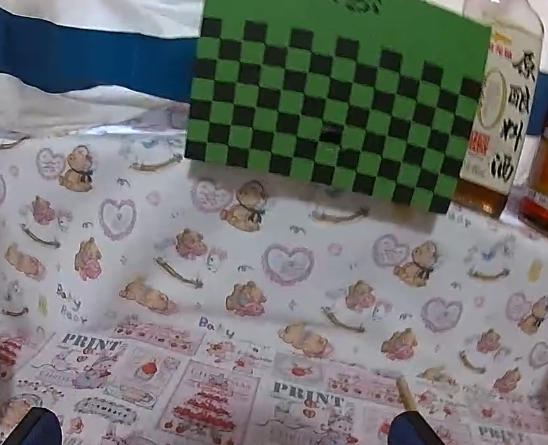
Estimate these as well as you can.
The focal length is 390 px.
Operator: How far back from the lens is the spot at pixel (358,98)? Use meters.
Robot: 0.218 m
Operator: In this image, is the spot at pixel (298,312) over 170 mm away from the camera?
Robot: Yes
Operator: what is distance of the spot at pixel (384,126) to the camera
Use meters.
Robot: 0.222 m
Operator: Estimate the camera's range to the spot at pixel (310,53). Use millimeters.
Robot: 210 mm
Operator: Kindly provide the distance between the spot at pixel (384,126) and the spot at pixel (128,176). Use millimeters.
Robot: 175 mm
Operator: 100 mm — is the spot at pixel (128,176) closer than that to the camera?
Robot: No
